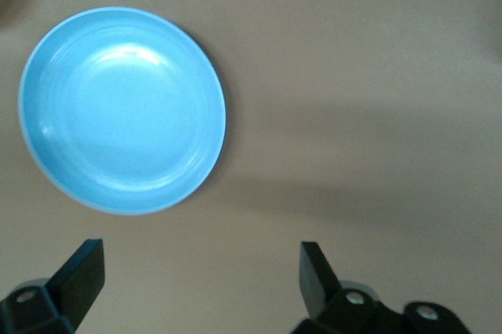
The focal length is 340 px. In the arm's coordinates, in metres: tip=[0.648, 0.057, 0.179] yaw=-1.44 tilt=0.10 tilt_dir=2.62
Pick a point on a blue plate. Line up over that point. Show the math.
Blue plate: at (122, 104)
Spot straight below the gripper: (225, 151)
Gap right in the picture ≈ -0.102 m
Gap up in the picture ≈ 0.050 m
Picture right, in the arm's axes = (cos(yaw), sin(yaw)) = (cos(-1.44), sin(-1.44)) = (0.130, -0.991)
Picture up, in the arm's axes = (-sin(yaw), cos(yaw)) = (0.991, 0.130)
Move = gap right × picture right + gap up × picture up = -0.102 × (0.130, -0.991) + 0.050 × (0.991, 0.130) = (0.036, 0.108) m
Goal = tip + move = (0.648, 0.057) + (0.036, 0.108) = (0.684, 0.165) m
Distance to move = √(0.036² + 0.108²) = 0.114 m
Lined up before moving (within 0.02 m)? 0.114 ≥ 0.02, so no
